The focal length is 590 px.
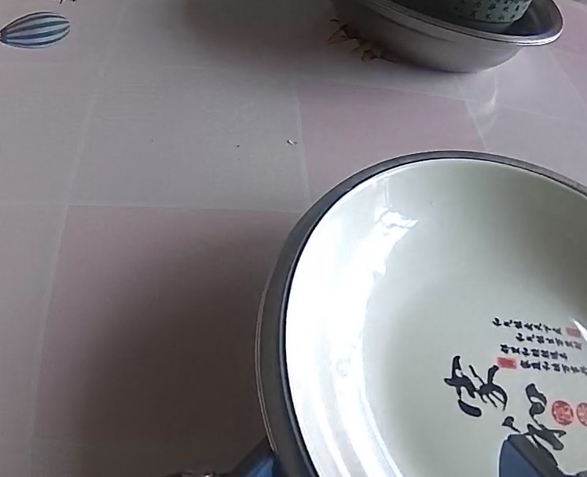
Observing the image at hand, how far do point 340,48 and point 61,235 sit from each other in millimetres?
205

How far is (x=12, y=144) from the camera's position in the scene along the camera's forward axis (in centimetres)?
24.8

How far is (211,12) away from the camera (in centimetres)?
34.8

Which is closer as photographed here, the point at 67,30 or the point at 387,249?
the point at 387,249

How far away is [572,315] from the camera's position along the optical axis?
202 millimetres

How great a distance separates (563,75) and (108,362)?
367 millimetres

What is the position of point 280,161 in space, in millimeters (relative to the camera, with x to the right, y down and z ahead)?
(-7, -35, 269)

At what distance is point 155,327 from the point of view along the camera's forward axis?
0.666ft

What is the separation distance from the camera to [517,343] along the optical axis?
0.192 meters

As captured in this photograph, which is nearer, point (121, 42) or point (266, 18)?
point (121, 42)

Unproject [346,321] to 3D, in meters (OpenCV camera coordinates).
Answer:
(0.016, 0.025, 0.178)

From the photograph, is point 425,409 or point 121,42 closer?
point 425,409

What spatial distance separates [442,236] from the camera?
0.674 ft

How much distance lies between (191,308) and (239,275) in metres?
0.024

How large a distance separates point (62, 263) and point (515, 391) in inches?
6.73

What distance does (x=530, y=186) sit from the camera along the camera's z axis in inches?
8.34

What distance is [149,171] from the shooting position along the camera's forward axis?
251 millimetres

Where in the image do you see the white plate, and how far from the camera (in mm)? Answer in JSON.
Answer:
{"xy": [470, 341], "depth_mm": 190}
